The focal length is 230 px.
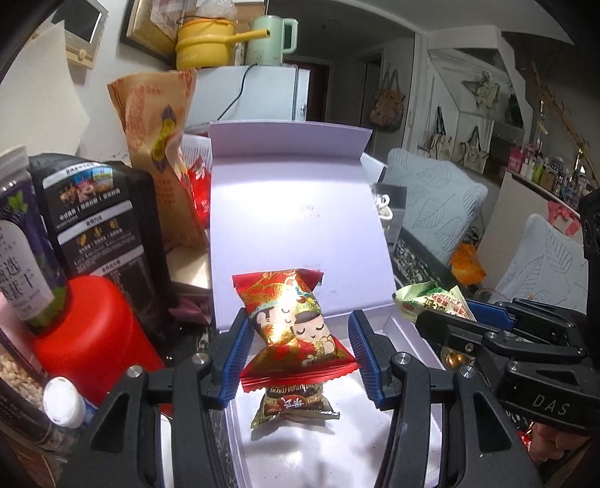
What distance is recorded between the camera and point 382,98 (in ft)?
5.595

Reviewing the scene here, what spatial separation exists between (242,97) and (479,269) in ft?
5.317

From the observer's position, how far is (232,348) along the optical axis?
0.275ft

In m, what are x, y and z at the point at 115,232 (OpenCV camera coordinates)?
(-0.174, -0.021, 0.168)

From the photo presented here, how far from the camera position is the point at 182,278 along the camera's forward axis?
257 millimetres

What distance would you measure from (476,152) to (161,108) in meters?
2.625

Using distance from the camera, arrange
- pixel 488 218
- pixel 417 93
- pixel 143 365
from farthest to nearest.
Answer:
pixel 488 218 > pixel 417 93 > pixel 143 365

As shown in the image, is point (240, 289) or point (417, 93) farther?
point (417, 93)

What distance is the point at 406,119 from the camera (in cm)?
149.7

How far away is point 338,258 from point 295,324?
0.185 metres

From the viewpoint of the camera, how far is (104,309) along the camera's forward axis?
112 mm

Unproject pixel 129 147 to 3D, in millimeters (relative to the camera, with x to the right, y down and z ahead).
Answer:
(-180, -114, 177)

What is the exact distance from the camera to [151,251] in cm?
21.1

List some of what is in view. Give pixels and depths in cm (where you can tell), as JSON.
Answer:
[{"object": "dark-label bottle", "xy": [23, 255]}, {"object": "small brown snack packet", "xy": [294, 407], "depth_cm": 17.8}, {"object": "black pouch", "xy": [98, 225]}, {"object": "tan paper bag", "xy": [161, 150], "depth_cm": 16.8}, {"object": "red canister", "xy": [90, 338]}, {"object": "open lavender box", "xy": [300, 210], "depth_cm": 27.8}]

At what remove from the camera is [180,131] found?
0.166 m

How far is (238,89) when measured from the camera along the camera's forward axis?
65.3 centimetres

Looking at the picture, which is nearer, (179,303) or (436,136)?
(179,303)

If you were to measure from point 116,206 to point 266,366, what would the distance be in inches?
7.79
